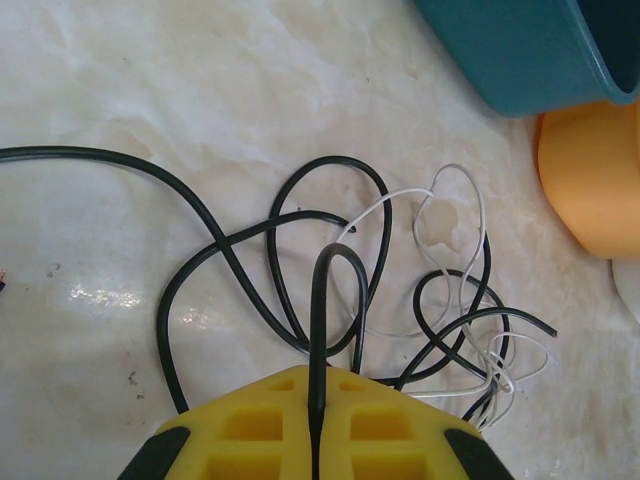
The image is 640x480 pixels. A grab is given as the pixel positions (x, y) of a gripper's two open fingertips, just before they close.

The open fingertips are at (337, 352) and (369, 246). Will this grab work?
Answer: No

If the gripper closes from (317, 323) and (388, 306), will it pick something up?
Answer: Yes

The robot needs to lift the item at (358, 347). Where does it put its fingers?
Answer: [[318, 326], [388, 317]]

